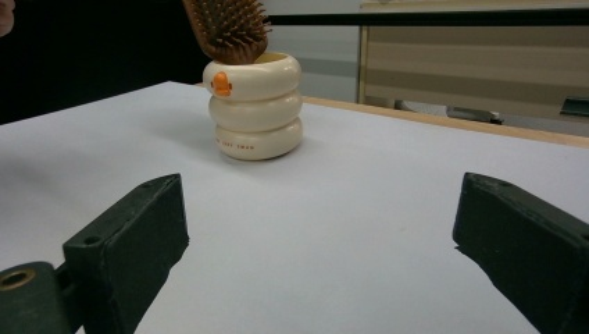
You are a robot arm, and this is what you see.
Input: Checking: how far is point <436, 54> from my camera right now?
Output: 50.4 inches
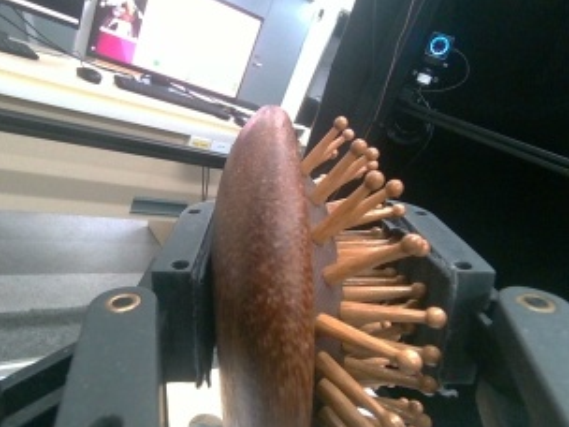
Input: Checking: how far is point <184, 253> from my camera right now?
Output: 3.3 inches
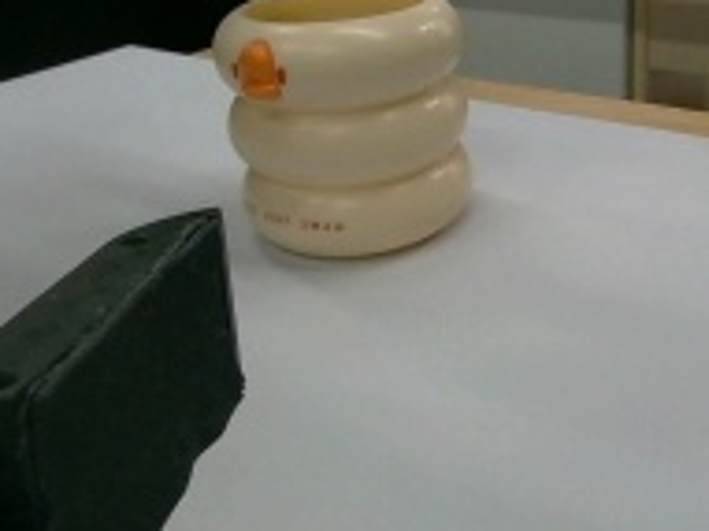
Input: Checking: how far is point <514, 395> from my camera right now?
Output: 10.1 inches
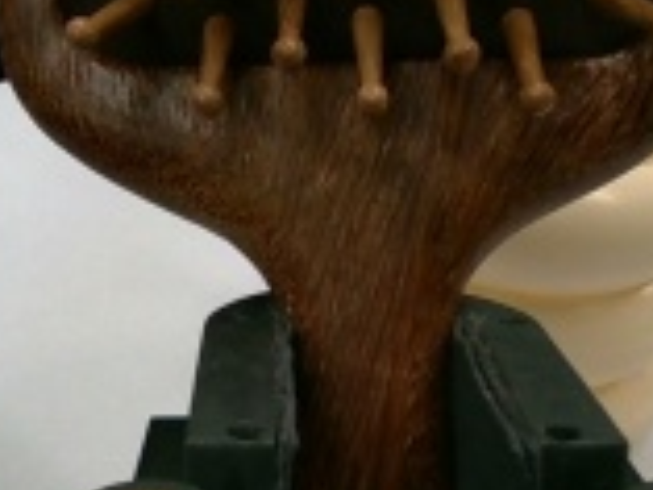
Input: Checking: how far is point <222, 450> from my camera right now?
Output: 2.6 inches
